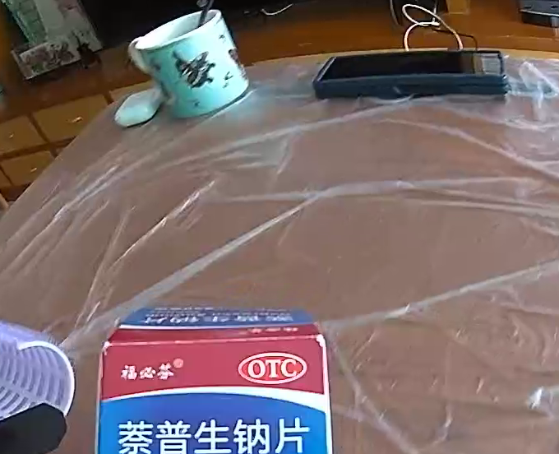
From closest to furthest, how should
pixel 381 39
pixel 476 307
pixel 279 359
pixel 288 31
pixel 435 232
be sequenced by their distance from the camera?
pixel 279 359 → pixel 476 307 → pixel 435 232 → pixel 381 39 → pixel 288 31

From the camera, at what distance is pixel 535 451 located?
0.163 m

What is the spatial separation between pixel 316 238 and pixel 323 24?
132.2cm

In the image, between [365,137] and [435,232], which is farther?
[365,137]

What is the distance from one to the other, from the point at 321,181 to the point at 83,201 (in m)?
0.210

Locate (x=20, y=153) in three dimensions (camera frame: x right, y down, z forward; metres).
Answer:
(-1.196, -0.399, 2.172)

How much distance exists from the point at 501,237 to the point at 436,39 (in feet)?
3.587

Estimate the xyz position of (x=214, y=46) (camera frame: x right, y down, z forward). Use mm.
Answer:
(-53, -165, 436)

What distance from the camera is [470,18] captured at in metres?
1.225

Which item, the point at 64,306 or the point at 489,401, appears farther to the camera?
the point at 64,306

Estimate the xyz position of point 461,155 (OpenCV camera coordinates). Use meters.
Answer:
(0.117, -0.050, 0.312)

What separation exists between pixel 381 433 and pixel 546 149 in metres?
0.219

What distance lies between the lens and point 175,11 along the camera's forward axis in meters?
1.617

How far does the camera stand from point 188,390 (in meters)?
0.091

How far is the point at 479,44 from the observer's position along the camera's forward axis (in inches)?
44.97

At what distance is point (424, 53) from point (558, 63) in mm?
121

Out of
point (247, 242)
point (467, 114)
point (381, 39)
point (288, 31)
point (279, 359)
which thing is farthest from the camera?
point (288, 31)

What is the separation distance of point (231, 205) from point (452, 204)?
0.143m

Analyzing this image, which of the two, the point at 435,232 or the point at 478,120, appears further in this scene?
the point at 478,120

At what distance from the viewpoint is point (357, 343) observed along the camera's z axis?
0.741 feet

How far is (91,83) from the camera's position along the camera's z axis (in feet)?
6.050

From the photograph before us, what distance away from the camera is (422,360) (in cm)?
20.9

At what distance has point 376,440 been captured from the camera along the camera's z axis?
0.187 meters
